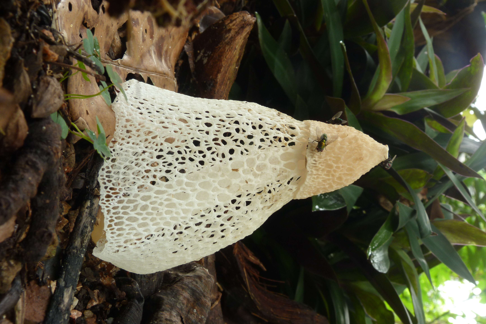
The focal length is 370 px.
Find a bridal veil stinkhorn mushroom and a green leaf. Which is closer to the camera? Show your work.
Bridal veil stinkhorn mushroom: at (210, 174), depth ≈ 16.7 cm
Green leaf: at (417, 140), depth ≈ 25.0 cm
Comparison: 16.7 < 25.0
Answer: bridal veil stinkhorn mushroom
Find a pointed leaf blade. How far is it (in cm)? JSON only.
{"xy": [447, 254], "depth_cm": 28.2}
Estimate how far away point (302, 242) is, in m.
0.283
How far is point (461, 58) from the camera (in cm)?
39.2
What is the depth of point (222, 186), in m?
0.168
